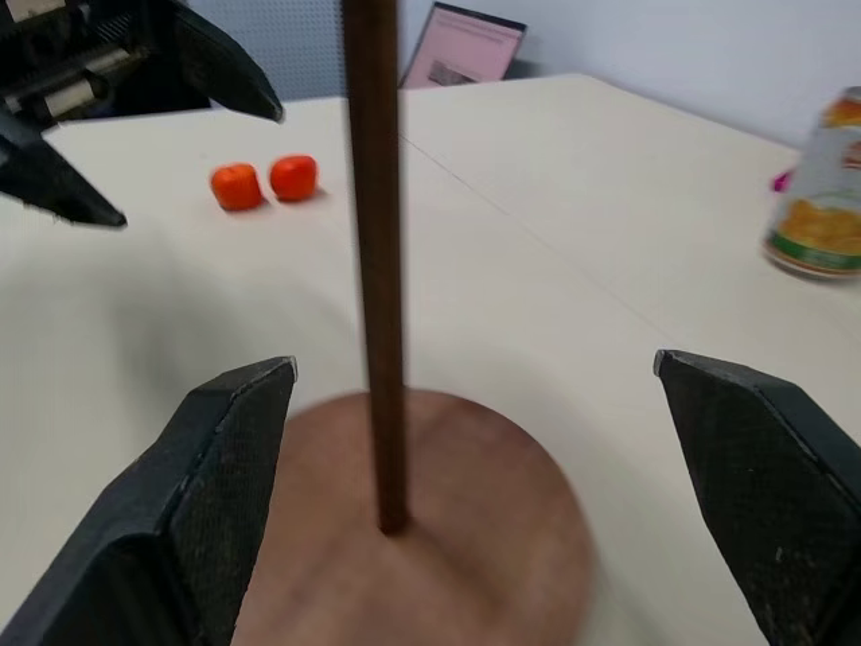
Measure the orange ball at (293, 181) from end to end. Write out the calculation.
Physical span ~ 3.7 cm
Endpoints: (293, 155), (293, 201)
Apparent span = 201 - 155 = 46 px
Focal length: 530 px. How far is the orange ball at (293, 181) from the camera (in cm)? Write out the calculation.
Depth = focal length * physical span / apparent span = 530 * 3.7 / 46 = 42.6 cm
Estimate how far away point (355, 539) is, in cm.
18.6
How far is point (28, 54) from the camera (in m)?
0.19
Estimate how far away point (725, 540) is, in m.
0.08
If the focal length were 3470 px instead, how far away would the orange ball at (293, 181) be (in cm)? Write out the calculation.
Depth = focal length * physical span / apparent span = 3470 * 3.7 / 46 = 279.1 cm
